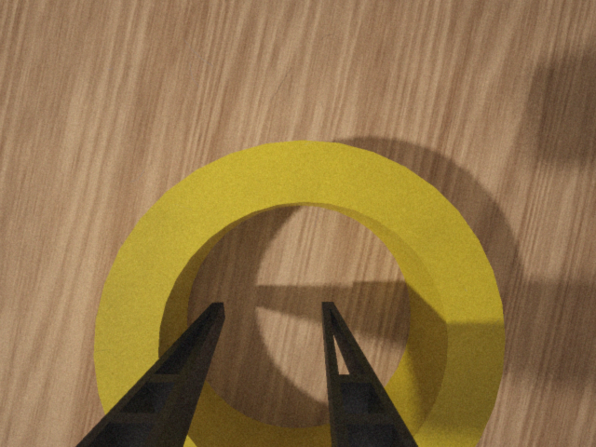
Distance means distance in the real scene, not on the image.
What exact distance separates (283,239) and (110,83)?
0.076 m

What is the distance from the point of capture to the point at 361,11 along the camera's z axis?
0.340 ft

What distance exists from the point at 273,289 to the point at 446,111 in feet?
0.278

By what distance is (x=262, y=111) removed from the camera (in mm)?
103

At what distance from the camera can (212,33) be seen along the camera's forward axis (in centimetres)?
10.1

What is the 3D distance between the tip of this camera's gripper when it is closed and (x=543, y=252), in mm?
97

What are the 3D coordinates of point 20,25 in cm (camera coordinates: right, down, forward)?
(-8.8, -6.3, 9.8)

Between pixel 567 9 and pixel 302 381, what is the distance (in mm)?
158

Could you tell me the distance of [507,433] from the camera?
0.109 meters

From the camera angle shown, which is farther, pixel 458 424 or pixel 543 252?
pixel 543 252

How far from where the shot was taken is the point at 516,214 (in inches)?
4.25

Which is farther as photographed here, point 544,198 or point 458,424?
point 544,198

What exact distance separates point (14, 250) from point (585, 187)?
194 millimetres

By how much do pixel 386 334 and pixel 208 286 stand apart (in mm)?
63

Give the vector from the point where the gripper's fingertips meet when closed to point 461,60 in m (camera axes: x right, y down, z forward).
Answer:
(0.064, -0.082, 0.012)

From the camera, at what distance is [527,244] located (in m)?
0.108

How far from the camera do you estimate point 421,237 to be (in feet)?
0.268

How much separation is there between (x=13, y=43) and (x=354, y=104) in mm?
111

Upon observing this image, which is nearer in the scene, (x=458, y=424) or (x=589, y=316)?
(x=458, y=424)

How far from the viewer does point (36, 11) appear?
98 millimetres

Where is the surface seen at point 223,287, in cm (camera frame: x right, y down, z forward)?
(-2.5, 2.1, 10.3)

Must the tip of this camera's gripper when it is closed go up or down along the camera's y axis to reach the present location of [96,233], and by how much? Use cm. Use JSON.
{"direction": "up", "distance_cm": 2.3}

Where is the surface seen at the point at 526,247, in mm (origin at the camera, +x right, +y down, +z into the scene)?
(80, 8, 108)

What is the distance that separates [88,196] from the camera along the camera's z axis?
10.0 cm
